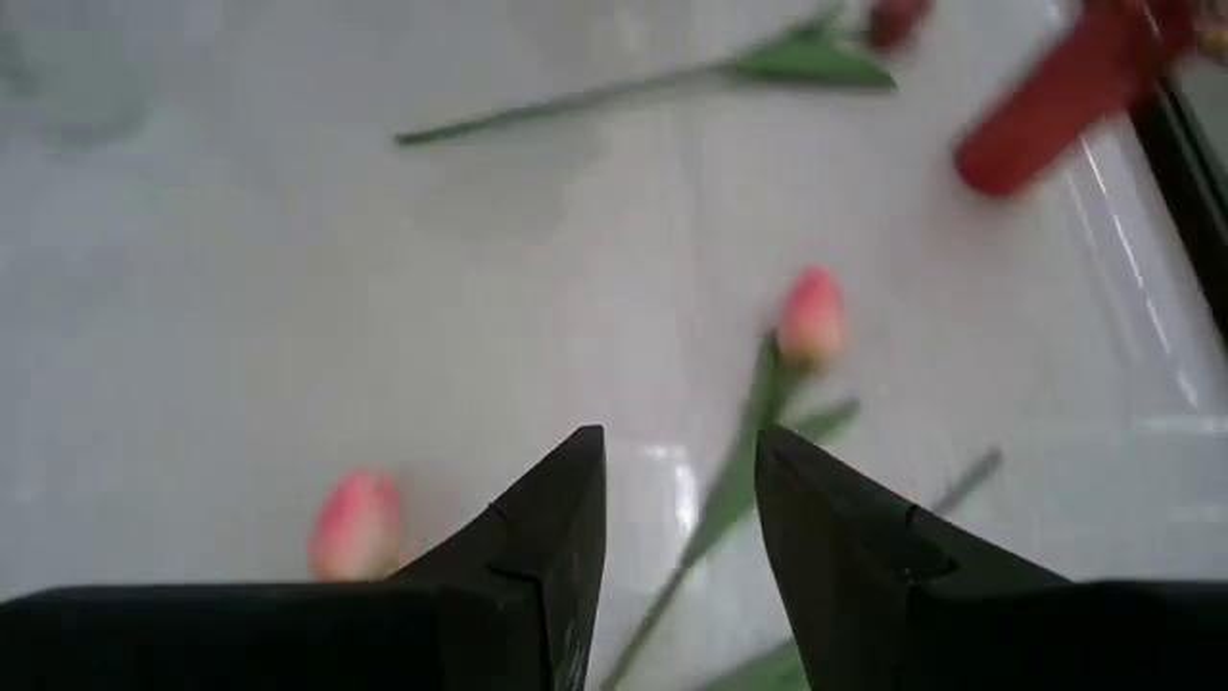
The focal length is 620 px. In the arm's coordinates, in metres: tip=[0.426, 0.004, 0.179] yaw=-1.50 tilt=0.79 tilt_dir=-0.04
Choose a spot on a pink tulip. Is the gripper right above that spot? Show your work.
Pink tulip: at (355, 538)
Going straight down, the gripper lands at: (601, 559)
Gap right in the image ≈ -0.094 m
Gap up in the image ≈ 0.003 m
Image right, in the arm's axes = (cos(yaw), sin(yaw)) = (cos(-1.50), sin(-1.50)) = (0.071, -0.997)
Image up, in the arm's axes = (-sin(yaw), cos(yaw)) = (0.997, 0.071)
Move = gap right * image right + gap up * image up = -0.094 * (0.071, -0.997) + 0.003 * (0.997, 0.071) = (-0.004, 0.094) m
Goal = tip + move = (0.426, 0.004) + (-0.004, 0.094) = (0.422, 0.098) m
Length of the move = sqrt((-0.004)^2 + 0.094^2) = 0.094 m
Lined up (within 0.02 m)? 0.094 >= 0.02, so no
